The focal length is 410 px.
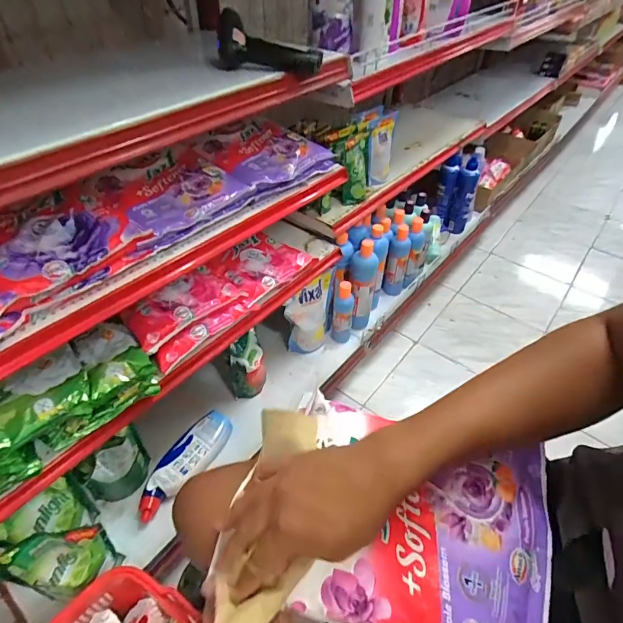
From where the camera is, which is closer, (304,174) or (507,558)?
(507,558)

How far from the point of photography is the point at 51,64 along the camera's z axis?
71.6cm

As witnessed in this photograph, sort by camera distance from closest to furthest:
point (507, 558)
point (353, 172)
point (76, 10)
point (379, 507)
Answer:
point (379, 507) → point (507, 558) → point (76, 10) → point (353, 172)

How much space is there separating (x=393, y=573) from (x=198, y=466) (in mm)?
596

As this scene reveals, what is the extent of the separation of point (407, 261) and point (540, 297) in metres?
0.580

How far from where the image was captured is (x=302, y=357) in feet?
3.555

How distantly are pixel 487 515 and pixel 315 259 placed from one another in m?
0.651

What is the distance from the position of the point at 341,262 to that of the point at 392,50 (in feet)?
1.531

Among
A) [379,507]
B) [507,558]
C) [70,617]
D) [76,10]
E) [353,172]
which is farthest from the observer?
[353,172]

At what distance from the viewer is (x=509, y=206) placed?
68.43 inches

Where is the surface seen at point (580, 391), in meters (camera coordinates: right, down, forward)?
(0.215, 0.064, 0.329)

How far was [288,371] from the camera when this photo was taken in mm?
1046

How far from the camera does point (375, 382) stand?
114.6cm

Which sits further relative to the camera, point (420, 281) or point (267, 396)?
point (420, 281)

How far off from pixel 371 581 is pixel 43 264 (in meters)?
0.504

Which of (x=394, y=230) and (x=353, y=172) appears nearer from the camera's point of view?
(x=353, y=172)

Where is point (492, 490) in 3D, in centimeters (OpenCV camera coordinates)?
(15.8, 15.6, 35.9)

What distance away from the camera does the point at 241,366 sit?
3.032 ft

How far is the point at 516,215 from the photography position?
5.792ft

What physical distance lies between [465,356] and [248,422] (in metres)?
0.683

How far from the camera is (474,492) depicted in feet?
1.165

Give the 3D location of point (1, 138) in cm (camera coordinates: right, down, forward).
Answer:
(-55.4, -30.8, 73.5)

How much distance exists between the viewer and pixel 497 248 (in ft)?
5.251
